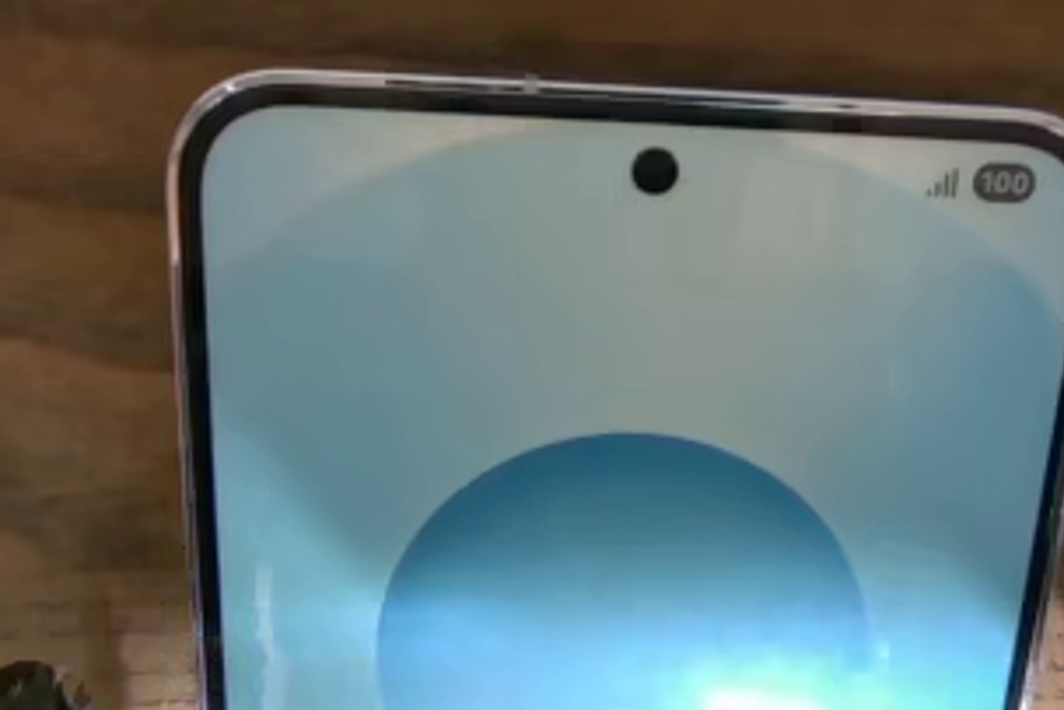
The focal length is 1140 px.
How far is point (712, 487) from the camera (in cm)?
9.1
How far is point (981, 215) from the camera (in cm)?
8.7
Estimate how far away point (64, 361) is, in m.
0.093
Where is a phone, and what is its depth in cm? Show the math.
Position in the image: (635, 341)
Edges: (190, 519), (1062, 519)
Apparent span = 1062 - 190 = 872 px
True span ≈ 7.1 cm
Distance = focal length * true span / apparent span = 1140 * 7.1 / 872 = 9.3 cm
